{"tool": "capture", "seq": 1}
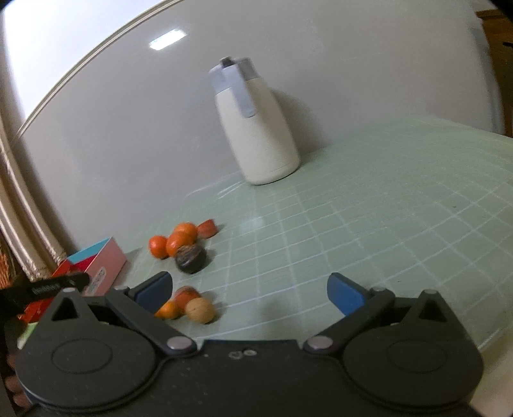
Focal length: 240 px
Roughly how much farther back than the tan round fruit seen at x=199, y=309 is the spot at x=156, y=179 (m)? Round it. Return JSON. {"estimate_m": 0.42}
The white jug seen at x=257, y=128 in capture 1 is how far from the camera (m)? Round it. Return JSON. {"estimate_m": 0.43}
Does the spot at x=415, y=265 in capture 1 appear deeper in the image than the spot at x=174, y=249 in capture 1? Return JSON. {"estimate": false}
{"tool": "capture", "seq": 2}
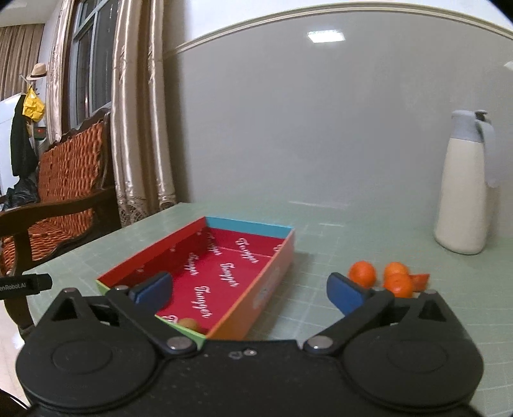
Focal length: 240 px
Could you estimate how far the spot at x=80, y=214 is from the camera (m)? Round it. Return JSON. {"estimate_m": 0.85}
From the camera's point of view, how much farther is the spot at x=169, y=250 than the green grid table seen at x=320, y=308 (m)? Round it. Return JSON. {"estimate_m": 0.08}
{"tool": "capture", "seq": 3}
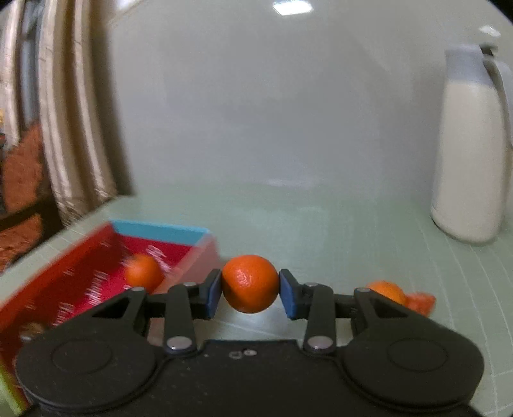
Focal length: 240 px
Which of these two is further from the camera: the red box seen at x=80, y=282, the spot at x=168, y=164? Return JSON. {"estimate": "spot at x=168, y=164"}
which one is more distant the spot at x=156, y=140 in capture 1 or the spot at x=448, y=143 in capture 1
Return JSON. {"estimate": "spot at x=156, y=140 in capture 1"}
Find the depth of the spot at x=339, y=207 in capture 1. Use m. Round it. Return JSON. {"estimate_m": 0.30}
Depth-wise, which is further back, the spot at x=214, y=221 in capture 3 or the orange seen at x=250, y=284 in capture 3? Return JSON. {"estimate": "spot at x=214, y=221 in capture 3"}
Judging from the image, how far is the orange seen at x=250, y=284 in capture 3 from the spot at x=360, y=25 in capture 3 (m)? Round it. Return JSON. {"estimate_m": 0.42}
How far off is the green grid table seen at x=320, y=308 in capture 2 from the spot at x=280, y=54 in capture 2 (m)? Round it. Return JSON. {"estimate_m": 0.58}
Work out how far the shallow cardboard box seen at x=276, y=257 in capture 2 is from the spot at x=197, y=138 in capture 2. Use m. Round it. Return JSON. {"estimate_m": 0.56}
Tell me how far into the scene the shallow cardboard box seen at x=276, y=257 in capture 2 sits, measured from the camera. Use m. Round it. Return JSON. {"estimate_m": 0.28}
